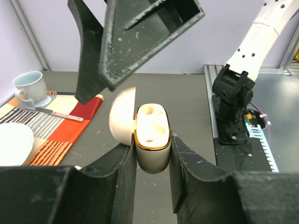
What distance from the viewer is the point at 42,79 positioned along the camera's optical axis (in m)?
0.579

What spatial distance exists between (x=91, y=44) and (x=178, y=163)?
0.550 ft

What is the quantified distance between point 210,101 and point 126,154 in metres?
0.525

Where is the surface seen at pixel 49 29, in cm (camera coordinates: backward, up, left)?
(-73.7, 34.0, 41.7)

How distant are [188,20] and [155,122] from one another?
73 millimetres

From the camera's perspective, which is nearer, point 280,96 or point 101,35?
point 101,35

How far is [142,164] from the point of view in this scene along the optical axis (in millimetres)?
113

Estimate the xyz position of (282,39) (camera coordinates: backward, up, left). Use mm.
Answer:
(-644, 259, -465)

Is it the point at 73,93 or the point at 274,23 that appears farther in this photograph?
the point at 73,93

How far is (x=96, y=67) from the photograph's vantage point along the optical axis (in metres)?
0.198

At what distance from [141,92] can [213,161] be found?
1.098ft

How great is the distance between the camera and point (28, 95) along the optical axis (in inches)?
22.04

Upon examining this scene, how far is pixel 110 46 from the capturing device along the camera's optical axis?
0.107 meters

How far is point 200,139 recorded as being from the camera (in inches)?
18.62

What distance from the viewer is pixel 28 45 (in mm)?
762

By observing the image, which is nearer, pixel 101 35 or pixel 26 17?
pixel 101 35

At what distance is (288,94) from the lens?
0.591 m

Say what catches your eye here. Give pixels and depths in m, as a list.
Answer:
- case [150,126]: 0.118 m
